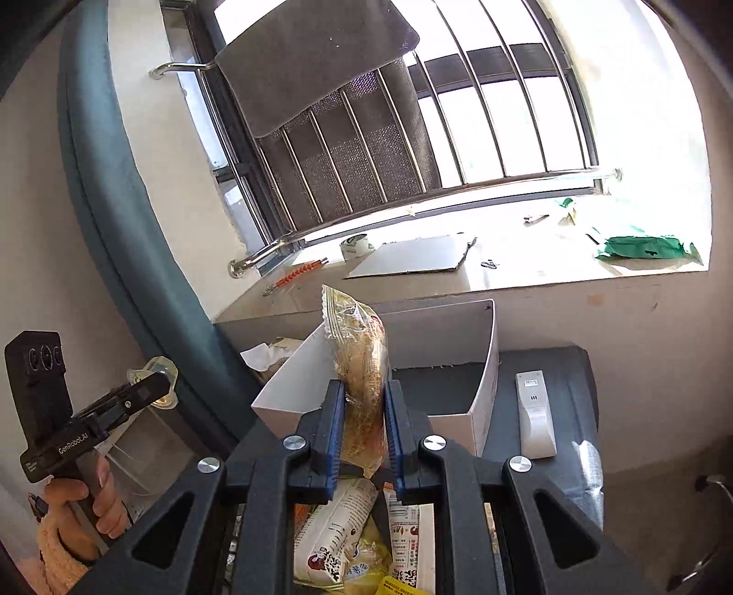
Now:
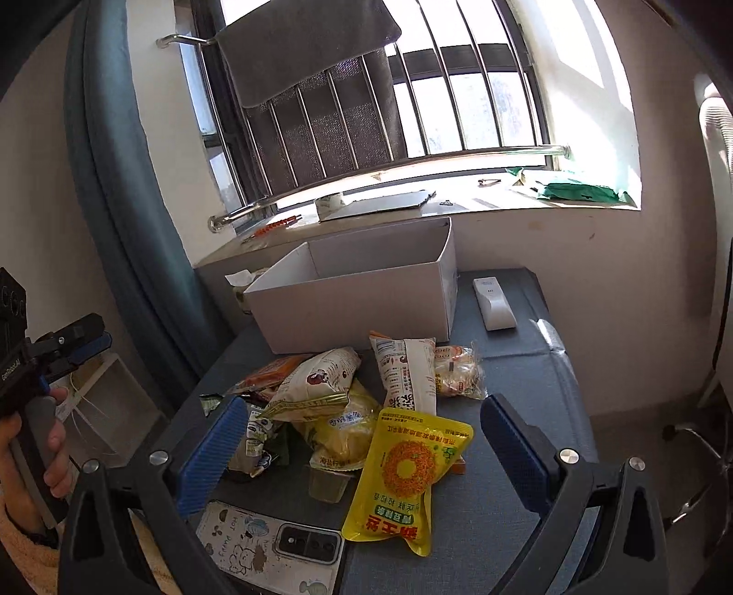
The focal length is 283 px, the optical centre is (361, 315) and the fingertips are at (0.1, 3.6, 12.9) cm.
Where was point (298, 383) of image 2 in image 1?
[300, 562]
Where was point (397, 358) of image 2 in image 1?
[408, 528]
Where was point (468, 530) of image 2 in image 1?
out of view
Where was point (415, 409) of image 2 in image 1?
[416, 586]
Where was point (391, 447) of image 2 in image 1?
out of view
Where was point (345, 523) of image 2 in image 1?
out of view
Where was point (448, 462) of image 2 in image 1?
out of view
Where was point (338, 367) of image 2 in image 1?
[345, 531]
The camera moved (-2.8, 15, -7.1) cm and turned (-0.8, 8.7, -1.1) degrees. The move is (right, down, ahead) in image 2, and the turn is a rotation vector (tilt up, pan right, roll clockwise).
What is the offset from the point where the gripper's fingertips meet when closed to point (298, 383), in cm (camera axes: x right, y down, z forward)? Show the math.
Same point in image 1: (300, 562)
Lens distortion: too large to triangulate
Depth: about 23.0 cm
Right of the camera: about -5.3 cm
Down from the camera: about 5.7 cm
Offset = (right, down, depth) - fingertips = (-5.3, 5.7, 23.0) - (0.1, 3.6, 12.9) = (-5.4, 2.1, 10.1) cm
Between the fingers? no
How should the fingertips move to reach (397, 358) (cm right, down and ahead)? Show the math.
Same point in image 1: (408, 528)
Lens distortion: too large to triangulate
Depth: about 27.9 cm
Right of the camera = (x - centre x) * depth / focal length = (397 - 361) * 27.9 / 283 = 3.5 cm
Down from the camera = (y - centre y) * depth / focal length = (358 - 315) * 27.9 / 283 = 4.2 cm
Offset = (right, down, depth) - fingertips = (3.5, 4.2, 27.9) - (0.1, 3.6, 12.9) = (3.4, 0.6, 15.0) cm
Between the fingers? no
